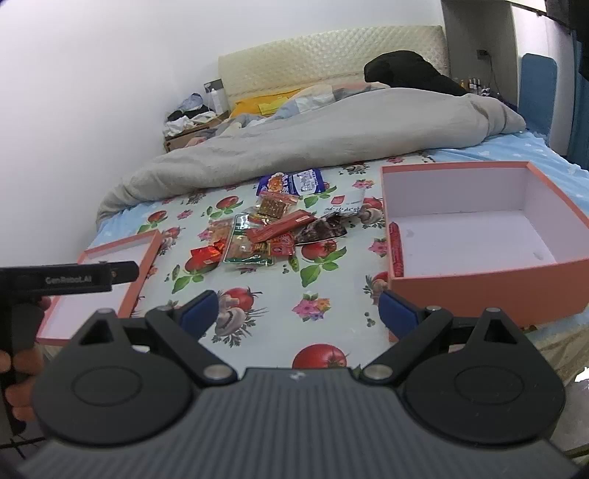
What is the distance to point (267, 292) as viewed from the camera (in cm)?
44.8

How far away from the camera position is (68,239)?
1.001 m

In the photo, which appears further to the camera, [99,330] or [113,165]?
[113,165]

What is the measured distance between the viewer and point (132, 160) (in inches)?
60.18

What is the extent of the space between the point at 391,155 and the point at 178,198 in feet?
2.340

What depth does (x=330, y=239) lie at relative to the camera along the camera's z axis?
53.3cm

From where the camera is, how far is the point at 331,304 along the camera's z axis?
0.398m

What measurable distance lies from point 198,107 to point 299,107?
50.80 inches

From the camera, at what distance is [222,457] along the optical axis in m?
0.032

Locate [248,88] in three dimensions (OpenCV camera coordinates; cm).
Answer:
(-40.7, -110.7, 195.9)

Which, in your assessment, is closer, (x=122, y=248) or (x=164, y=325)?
(x=164, y=325)

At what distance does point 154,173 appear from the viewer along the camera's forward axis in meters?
0.852

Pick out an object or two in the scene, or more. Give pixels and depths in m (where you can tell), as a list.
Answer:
- box (486, 291): 0.236 m
- red strip (397, 250)

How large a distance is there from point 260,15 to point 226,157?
165.4cm

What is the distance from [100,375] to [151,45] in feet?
8.161

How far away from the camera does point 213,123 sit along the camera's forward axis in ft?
6.249

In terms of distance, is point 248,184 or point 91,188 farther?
point 91,188

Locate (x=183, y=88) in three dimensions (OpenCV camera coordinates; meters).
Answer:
(-1.041, -1.250, 2.079)
